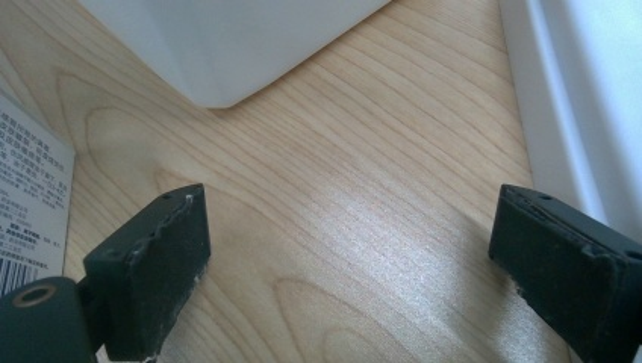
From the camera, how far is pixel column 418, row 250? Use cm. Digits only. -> 10.1
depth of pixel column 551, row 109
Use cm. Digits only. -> 10.8
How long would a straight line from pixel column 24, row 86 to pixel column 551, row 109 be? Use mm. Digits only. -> 200
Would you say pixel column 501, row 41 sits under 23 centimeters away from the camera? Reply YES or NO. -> YES
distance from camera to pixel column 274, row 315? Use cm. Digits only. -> 9.3
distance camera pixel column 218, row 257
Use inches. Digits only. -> 3.9
